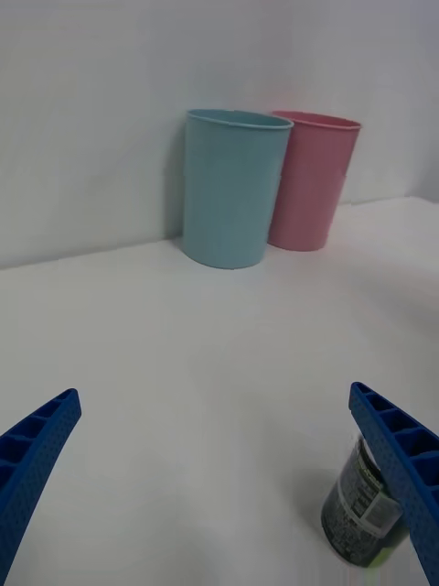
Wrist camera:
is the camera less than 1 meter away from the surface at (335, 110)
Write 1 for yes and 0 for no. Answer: 1
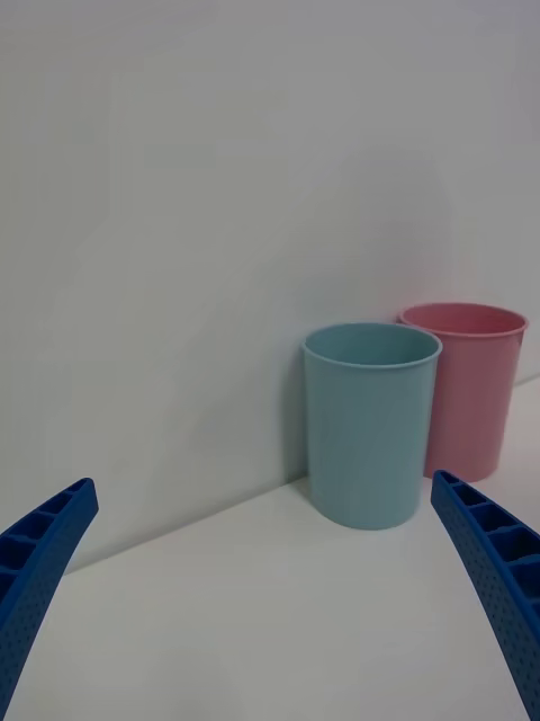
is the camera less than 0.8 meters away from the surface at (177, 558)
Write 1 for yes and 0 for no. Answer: 1
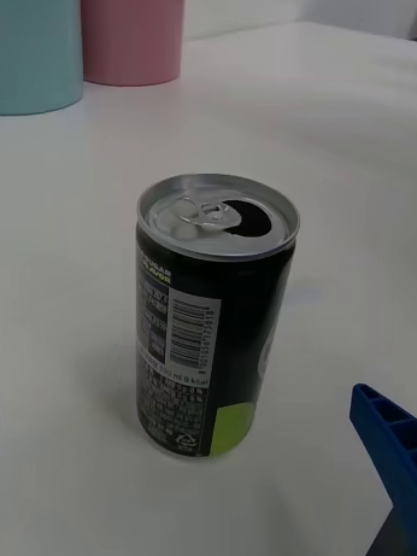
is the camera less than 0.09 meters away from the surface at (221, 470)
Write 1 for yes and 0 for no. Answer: 0
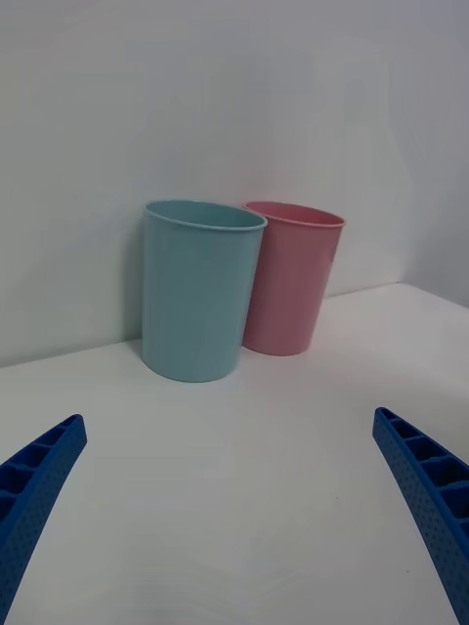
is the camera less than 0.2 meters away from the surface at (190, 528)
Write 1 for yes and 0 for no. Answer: 0
